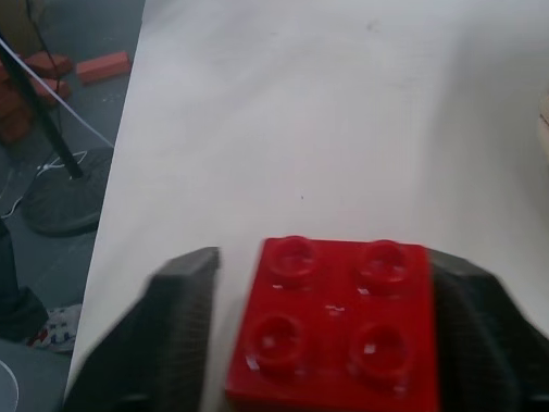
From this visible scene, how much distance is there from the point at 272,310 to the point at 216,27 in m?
0.191

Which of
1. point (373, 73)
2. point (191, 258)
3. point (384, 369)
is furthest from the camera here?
point (373, 73)

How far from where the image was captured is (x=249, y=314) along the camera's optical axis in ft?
0.251

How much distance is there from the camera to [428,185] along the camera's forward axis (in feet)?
0.427

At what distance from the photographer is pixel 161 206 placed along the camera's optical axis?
0.456 ft

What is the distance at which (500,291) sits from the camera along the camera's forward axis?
7.5 centimetres

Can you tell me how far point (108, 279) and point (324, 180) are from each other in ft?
0.234

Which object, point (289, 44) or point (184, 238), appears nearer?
point (184, 238)

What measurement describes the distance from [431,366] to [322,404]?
0.060 feet

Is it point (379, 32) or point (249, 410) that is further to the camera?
point (379, 32)

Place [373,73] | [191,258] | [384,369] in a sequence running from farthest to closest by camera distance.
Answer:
[373,73] > [191,258] > [384,369]

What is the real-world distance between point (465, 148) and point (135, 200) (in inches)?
4.33

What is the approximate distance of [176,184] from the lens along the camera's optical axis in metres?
0.146

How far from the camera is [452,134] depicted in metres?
0.145

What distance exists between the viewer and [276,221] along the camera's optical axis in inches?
5.02

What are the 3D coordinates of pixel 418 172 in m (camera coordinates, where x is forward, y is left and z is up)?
(0.135, -0.046, 0.011)

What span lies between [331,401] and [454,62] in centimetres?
15.8

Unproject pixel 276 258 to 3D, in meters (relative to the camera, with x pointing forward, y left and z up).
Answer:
(0.083, 0.000, -0.010)

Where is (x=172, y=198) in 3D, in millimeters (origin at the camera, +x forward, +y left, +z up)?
(141, 33, 2)

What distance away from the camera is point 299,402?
66 mm

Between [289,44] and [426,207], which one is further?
[289,44]

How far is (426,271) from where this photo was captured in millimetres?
78
